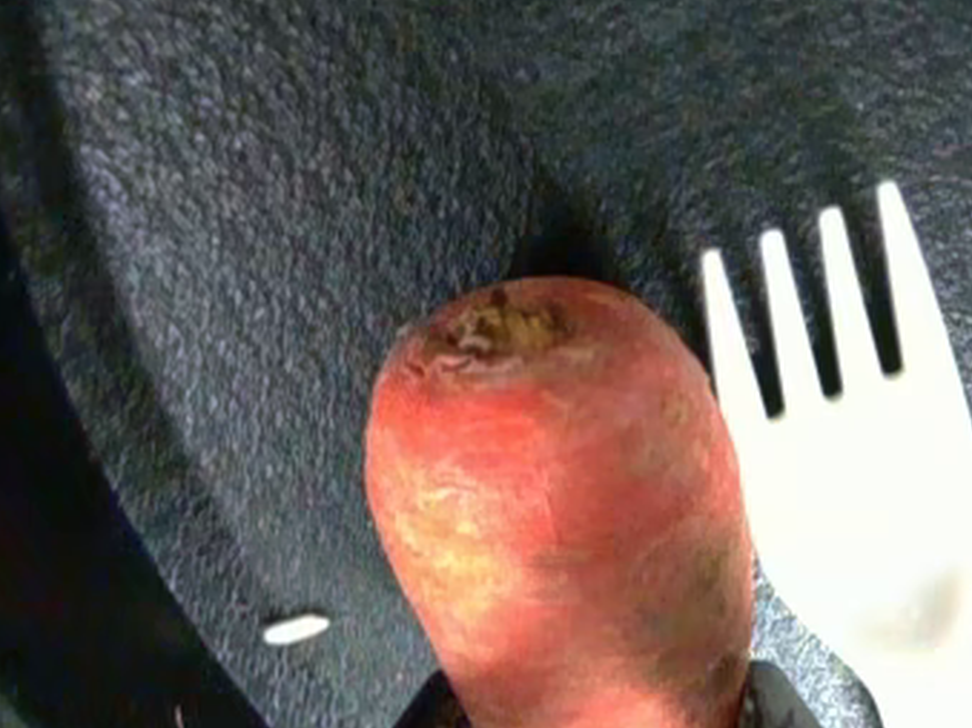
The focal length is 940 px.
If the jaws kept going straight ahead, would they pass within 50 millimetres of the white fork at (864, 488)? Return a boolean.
True
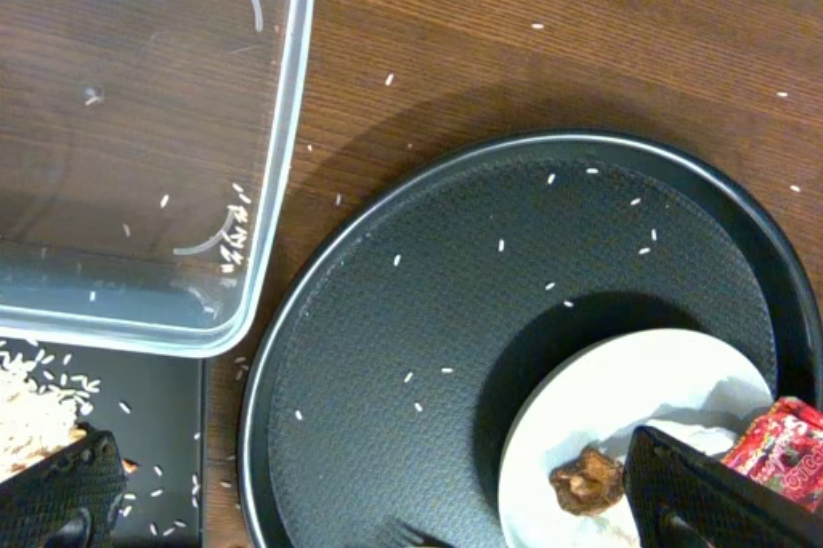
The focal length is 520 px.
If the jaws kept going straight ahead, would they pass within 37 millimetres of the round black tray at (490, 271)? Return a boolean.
False
